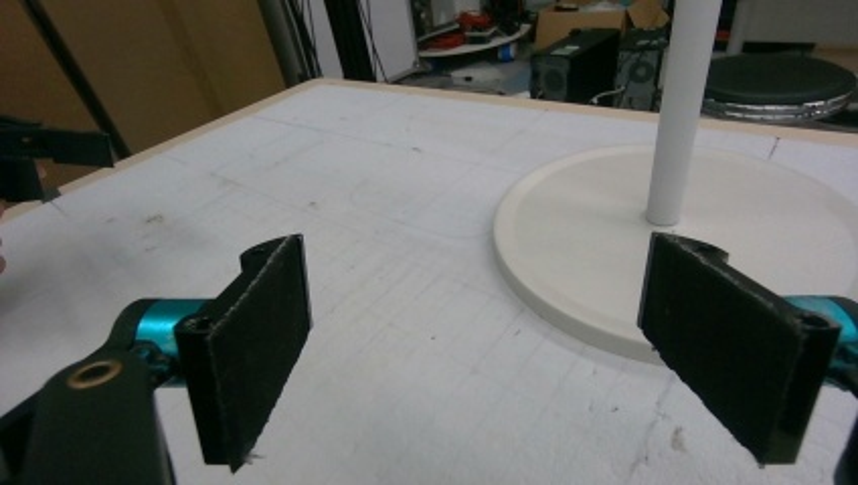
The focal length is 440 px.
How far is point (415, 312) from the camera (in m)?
0.258
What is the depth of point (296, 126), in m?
0.552
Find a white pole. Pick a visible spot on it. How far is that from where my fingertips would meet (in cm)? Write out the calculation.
Where the fingertips would meet: at (463, 267), depth ≈ 11.2 cm
White pole: at (660, 211), depth ≈ 26.2 cm
Ahead = object depth − fingertip depth = 26.2 − 11.2 = 15.0 cm
Right of the fingertips ≈ 13.0 cm
Down from the fingertips ≈ -2.5 cm
Distance = √(ahead² + right² + down²) = √(15.0² + 13.0² + (-2.5)²) = 20.0 cm
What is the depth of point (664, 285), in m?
0.091
